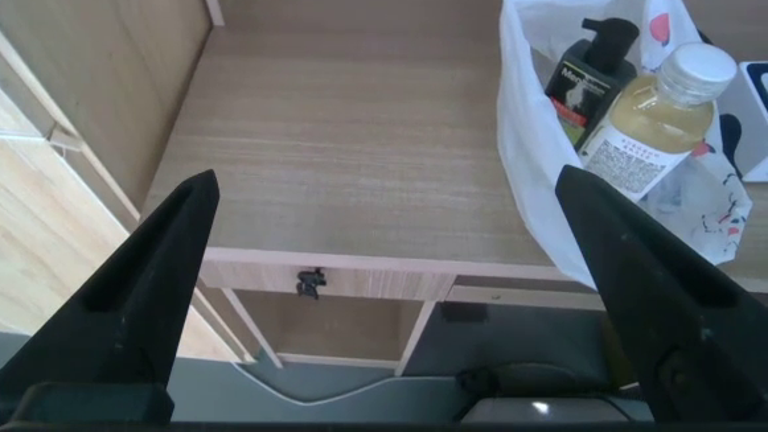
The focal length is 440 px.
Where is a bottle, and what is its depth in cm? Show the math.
Location: (652, 128)
Edges: (629, 84), (693, 147)
Size in the image = √((693 − 629)² + (147 − 84)²) = 90 px
Real size ≈ 6.2 cm
Distance = focal length × real size / size in the image = 440 × 6.2 / 90 = 30.3 cm
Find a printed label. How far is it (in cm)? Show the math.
Location: (619, 159)
Edges: (595, 133), (662, 178)
Size in the image = √((662 − 595)² + (178 − 133)²) = 81 px
Real size ≈ 5.9 cm
Distance = focal length × real size / size in the image = 440 × 5.9 / 81 = 32.0 cm
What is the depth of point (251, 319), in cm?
71.3
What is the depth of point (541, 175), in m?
0.363
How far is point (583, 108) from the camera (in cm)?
42.5
